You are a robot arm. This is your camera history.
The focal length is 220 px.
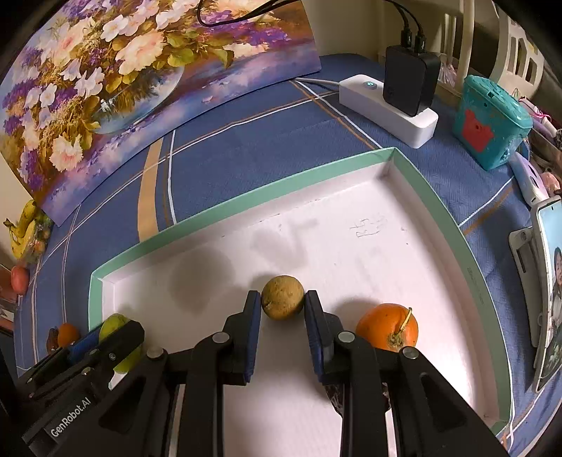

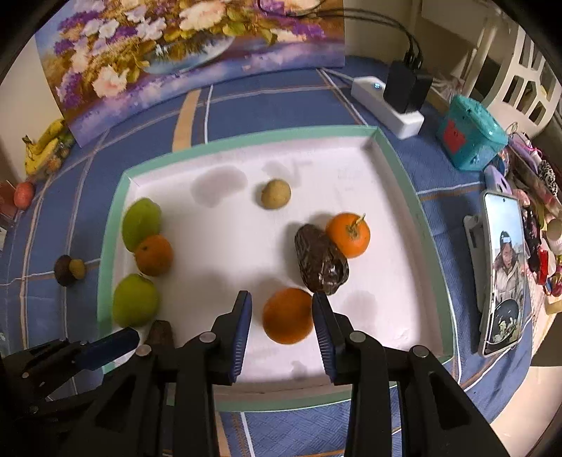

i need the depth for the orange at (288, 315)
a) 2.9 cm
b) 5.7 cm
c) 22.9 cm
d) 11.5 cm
d
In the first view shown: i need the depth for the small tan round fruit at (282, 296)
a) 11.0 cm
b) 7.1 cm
a
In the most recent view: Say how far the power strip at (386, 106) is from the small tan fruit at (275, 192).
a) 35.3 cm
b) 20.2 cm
b
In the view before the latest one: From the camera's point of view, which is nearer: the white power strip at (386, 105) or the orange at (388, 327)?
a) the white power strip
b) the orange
b
